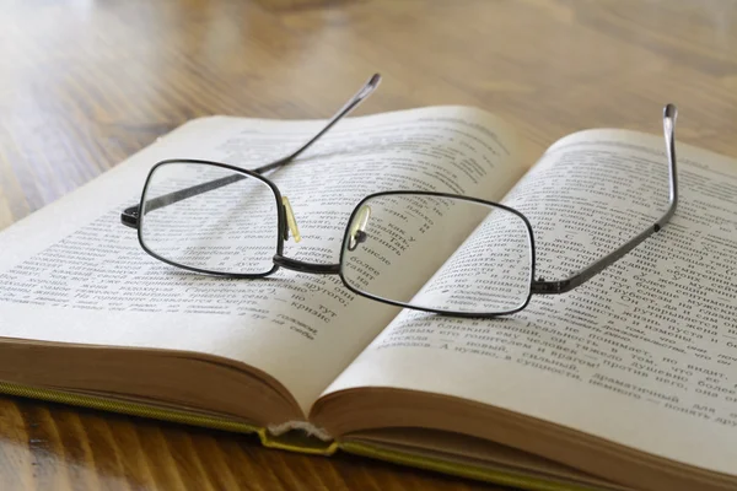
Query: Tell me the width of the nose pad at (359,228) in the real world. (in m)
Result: 0.006 metres.
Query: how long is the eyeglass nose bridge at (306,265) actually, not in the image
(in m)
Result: 0.019 metres.
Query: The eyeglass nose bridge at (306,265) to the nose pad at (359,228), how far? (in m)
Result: 0.021 metres.
